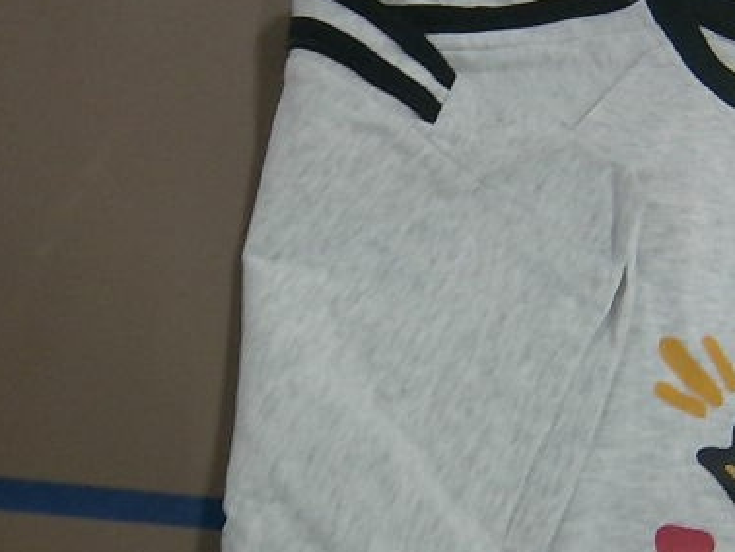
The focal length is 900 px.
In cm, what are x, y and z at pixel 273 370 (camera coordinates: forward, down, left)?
(29.4, 3.1, 3.1)

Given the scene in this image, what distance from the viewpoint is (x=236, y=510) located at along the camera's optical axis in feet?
0.90

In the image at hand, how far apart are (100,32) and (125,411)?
142 millimetres

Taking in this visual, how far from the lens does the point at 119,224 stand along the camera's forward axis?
30.9cm

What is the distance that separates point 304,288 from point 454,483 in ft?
0.27

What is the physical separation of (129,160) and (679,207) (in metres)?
0.22

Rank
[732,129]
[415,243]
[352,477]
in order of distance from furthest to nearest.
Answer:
[732,129], [415,243], [352,477]

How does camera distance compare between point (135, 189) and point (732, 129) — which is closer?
point (135, 189)

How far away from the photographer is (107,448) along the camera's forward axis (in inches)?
11.05

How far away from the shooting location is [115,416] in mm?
285

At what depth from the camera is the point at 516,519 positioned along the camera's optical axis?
300 mm

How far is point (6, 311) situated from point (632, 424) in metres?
0.22

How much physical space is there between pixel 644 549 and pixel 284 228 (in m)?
0.17

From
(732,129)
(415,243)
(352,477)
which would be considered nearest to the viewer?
(352,477)

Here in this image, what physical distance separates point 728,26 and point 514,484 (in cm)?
24.3

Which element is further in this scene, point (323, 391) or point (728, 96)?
point (728, 96)

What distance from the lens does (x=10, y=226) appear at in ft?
0.98

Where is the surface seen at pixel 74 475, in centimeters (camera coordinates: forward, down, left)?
(27.5, 6.1, 9.0)

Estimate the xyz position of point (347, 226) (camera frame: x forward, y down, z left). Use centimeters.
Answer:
(32.8, -1.8, 0.7)

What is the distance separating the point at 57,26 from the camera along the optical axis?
1.086 ft

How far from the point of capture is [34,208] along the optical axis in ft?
0.99

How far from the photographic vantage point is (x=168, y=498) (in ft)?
0.92
